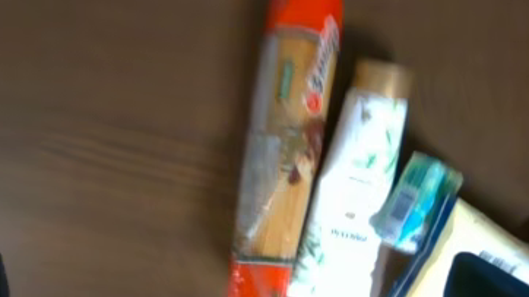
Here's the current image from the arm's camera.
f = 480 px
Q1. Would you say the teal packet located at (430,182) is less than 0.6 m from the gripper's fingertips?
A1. Yes

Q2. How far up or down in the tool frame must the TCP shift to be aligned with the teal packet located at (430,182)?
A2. 0.140 m down

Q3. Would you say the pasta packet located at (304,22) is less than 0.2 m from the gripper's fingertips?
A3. No

